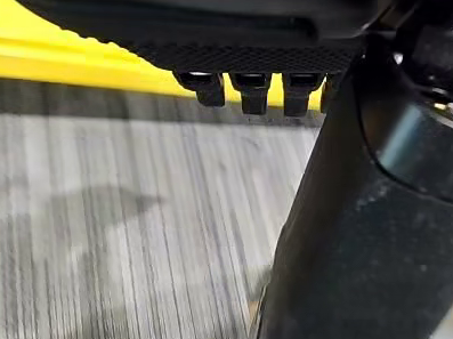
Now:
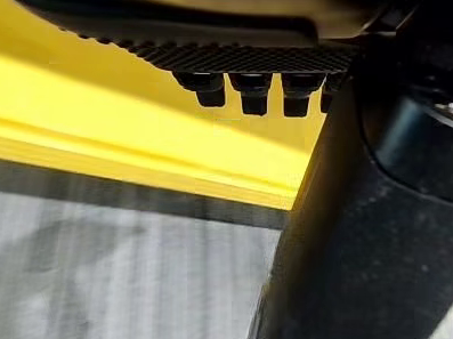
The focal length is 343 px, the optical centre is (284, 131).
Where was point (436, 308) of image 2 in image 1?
on the gripper
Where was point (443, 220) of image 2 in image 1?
on the gripper
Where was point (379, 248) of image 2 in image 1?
on the gripper
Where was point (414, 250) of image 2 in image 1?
on the gripper
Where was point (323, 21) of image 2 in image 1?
on the gripper
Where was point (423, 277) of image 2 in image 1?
on the gripper
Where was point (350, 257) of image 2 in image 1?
on the gripper
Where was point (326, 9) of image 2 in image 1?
on the gripper
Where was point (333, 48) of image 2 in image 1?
on the gripper
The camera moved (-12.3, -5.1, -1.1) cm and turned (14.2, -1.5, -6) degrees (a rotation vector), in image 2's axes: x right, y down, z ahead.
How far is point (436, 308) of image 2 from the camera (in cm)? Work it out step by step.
Same point in image 1: it moves with the camera, so can't triangulate
Depth ≈ 7.0 cm
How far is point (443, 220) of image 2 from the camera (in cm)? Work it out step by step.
Same point in image 1: it moves with the camera, so can't triangulate
Depth ≈ 6.2 cm
